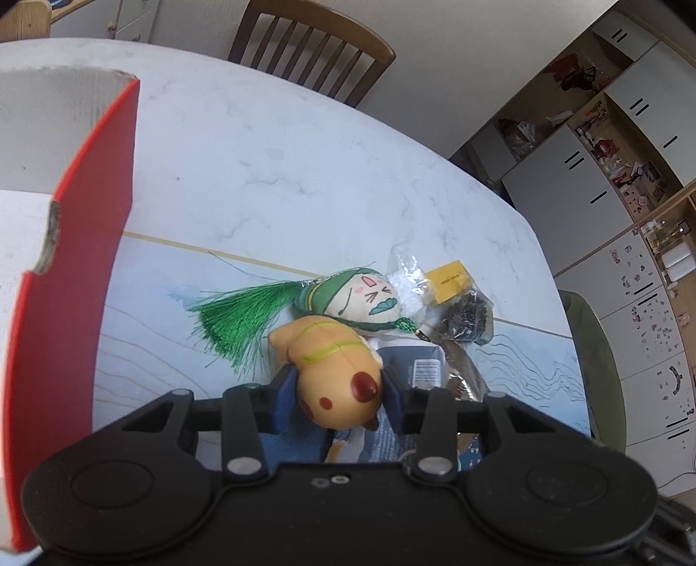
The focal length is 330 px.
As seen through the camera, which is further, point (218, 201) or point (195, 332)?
point (218, 201)

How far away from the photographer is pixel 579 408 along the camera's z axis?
40.5 centimetres

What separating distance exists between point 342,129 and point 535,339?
1.275 feet

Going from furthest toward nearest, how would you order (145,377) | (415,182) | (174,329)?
(415,182), (174,329), (145,377)

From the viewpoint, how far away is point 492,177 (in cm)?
241.3

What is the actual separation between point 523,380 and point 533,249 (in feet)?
1.019

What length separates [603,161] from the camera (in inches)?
65.77

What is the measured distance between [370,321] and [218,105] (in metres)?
0.279

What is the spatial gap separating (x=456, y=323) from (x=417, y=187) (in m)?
0.202

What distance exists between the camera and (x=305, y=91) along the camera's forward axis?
0.378m

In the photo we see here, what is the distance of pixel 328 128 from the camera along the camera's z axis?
1.178 ft

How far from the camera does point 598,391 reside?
48.7 centimetres

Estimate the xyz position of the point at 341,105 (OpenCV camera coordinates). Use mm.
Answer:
(0, -272, 404)

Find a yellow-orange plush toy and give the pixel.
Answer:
(339, 373)

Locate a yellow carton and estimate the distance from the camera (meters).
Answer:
(449, 280), 0.289 meters

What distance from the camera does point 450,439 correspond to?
0.230 ft

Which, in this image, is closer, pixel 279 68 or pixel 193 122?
pixel 193 122

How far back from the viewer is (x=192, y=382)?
0.174 metres

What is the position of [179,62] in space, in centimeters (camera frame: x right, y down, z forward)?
(-20.3, -29.4, 28.9)

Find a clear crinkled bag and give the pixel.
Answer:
(409, 269)
